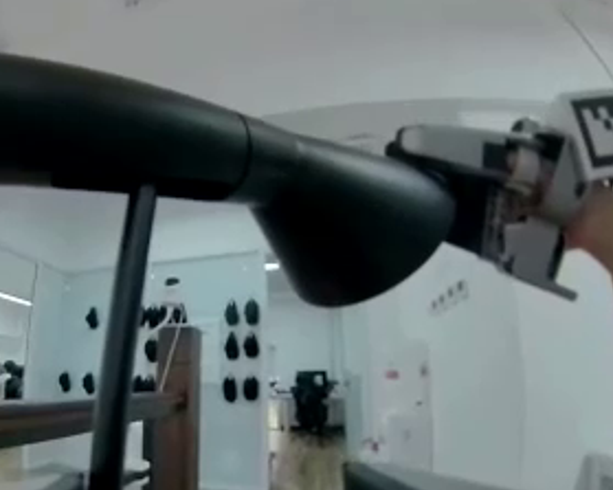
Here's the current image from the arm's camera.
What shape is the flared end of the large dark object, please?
Roughly conical, like a funnel
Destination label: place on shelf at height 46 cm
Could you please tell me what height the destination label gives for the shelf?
The label gives a shelf height of 46 cm.
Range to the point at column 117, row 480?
8 cm
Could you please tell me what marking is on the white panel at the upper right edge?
A black-and-white square marker pattern
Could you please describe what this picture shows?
A large dark tubular object with a flared end fills the upper part of the view beside a gripper-like device, with a bright white room, a wooden frame and rows of small dark items on a wall behind it.
